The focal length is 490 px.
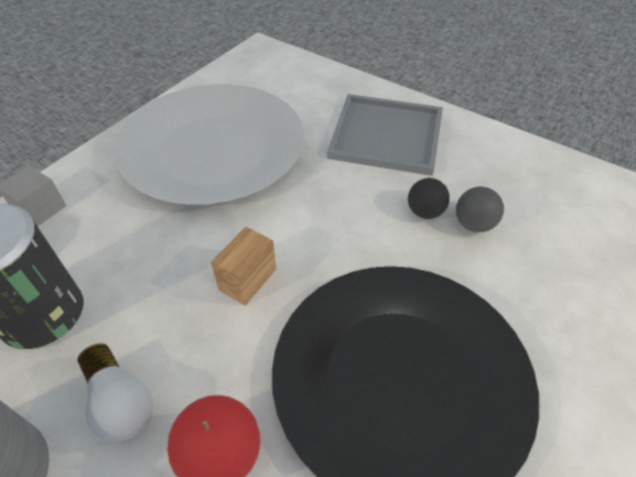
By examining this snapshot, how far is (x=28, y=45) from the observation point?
84.02 inches

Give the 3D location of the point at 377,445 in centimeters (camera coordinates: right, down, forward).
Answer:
(4.5, 15.5, 36.2)

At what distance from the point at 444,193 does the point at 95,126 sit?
1.63 m

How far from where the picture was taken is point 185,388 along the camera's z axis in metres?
0.40

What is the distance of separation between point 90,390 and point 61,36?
2.31 m

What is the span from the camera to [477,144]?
1.951 feet

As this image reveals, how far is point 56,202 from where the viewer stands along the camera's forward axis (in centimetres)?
51.4

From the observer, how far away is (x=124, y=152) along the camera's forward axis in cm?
55.5

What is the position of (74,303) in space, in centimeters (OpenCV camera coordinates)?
(-21.2, 5.7, 42.1)

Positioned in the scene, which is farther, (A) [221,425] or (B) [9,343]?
(B) [9,343]

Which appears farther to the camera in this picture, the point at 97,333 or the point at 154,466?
the point at 97,333

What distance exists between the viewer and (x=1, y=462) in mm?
301

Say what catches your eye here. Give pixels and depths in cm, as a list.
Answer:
- plate [406, 392]: 38.9 cm
- can [6, 274]: 34.6 cm
- ball [480, 209]: 47.1 cm
- block [245, 266]: 41.8 cm

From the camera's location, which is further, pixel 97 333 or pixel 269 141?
pixel 269 141

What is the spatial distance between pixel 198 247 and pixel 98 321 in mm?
115

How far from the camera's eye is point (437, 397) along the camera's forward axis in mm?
386

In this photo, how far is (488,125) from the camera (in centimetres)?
62.0

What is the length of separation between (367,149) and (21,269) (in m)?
0.38
